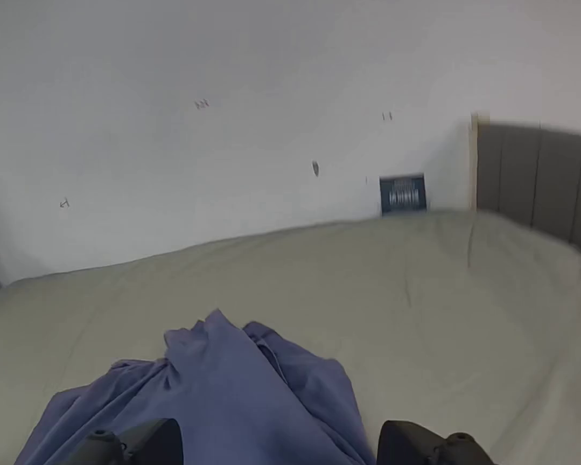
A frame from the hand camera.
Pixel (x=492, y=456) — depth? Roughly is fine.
8in
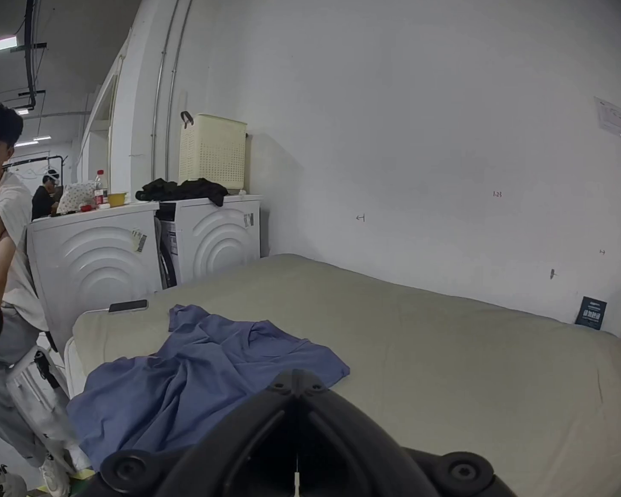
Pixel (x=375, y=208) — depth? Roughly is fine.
46in
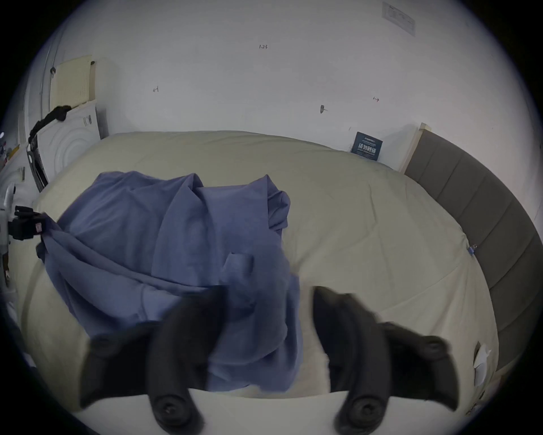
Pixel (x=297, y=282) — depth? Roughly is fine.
8in
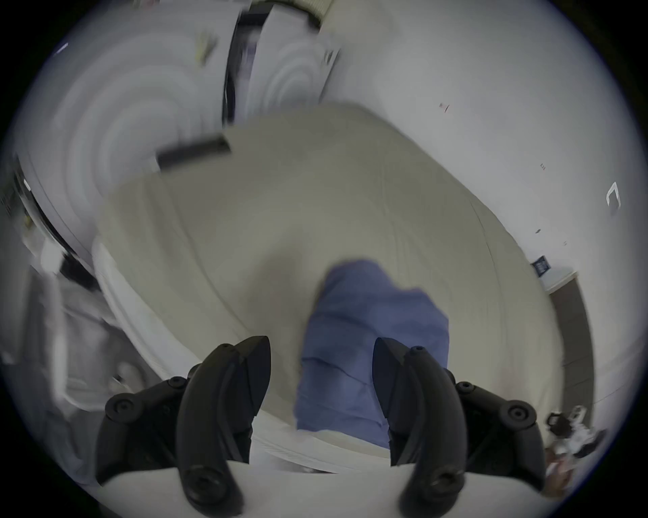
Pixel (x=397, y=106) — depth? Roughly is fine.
30in
